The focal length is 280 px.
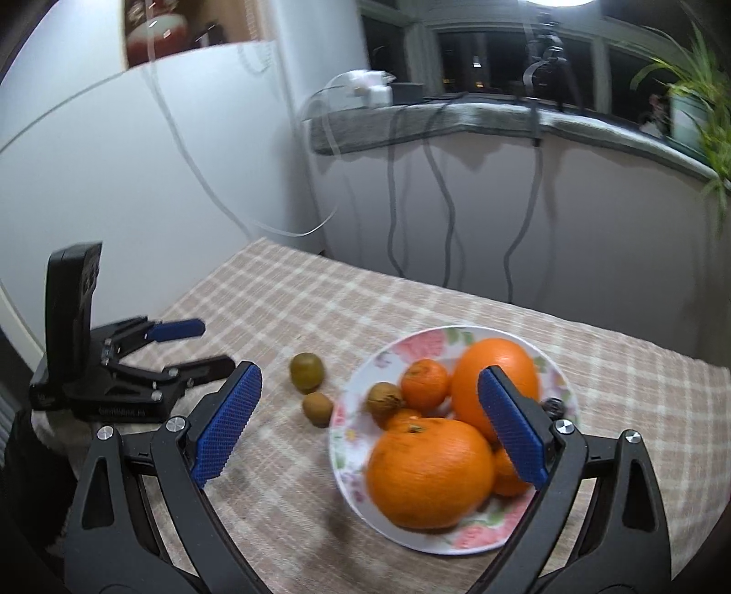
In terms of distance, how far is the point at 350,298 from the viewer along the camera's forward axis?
334 millimetres

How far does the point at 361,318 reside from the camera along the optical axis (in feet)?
1.01

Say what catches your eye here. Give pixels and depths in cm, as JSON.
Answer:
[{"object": "smaller brown fruit", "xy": [316, 407], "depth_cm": 20.7}, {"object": "small mandarin", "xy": [424, 383], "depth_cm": 18.5}, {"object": "brown wrinkly fruit", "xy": [384, 399], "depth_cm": 18.0}, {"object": "floral plate", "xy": [396, 350], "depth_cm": 22.6}]

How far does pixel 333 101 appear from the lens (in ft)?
1.81

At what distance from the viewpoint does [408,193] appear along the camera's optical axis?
1.567 feet

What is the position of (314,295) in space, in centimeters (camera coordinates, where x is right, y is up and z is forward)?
(-6.7, -0.8, 34.8)

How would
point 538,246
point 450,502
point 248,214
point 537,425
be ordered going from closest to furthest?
point 537,425 → point 450,502 → point 538,246 → point 248,214

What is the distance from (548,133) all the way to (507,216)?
154 millimetres

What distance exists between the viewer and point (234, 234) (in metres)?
0.48

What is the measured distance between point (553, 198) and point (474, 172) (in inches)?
5.11

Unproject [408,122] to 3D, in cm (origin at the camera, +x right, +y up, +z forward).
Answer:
(6.4, 26.3, 38.6)

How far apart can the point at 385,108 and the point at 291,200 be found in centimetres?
28.4

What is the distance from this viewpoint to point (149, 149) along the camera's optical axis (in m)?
0.29

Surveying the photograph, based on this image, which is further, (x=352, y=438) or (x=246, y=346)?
(x=246, y=346)

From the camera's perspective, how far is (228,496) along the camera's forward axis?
160 millimetres

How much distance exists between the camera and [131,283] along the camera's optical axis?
12.79 inches

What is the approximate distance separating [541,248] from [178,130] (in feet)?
2.02
